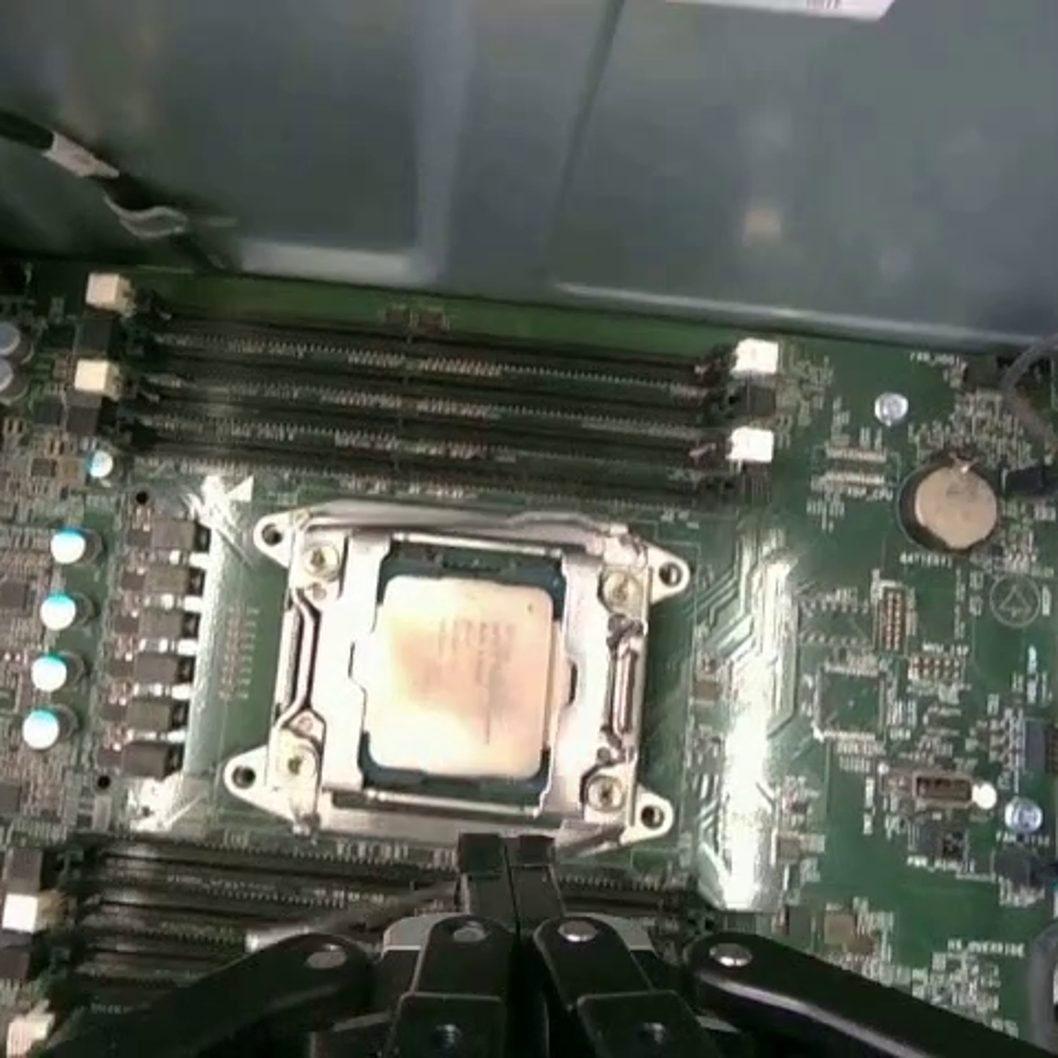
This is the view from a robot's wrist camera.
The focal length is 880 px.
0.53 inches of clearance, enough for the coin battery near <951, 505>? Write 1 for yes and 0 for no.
0
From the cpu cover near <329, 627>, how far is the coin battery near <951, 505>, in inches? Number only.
5.8
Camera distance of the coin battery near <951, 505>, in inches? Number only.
8.1
